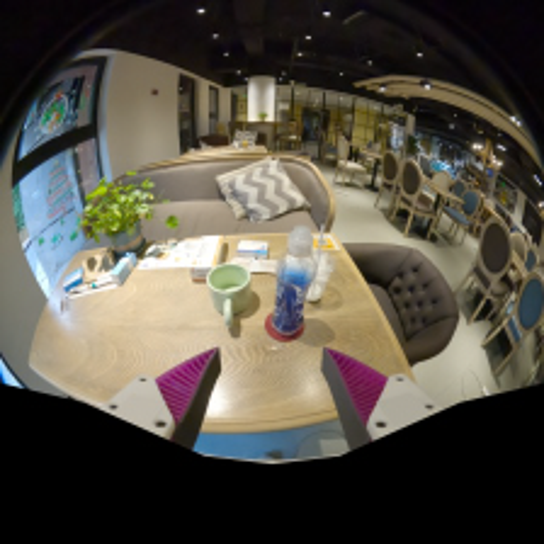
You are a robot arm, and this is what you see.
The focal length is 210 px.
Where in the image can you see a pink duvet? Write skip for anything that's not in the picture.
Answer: skip
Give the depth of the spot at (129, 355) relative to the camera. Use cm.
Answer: 37.4 centimeters
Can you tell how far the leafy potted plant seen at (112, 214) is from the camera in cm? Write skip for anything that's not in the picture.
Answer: 51.3 centimeters
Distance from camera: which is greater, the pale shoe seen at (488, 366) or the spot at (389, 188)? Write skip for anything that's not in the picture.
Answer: skip
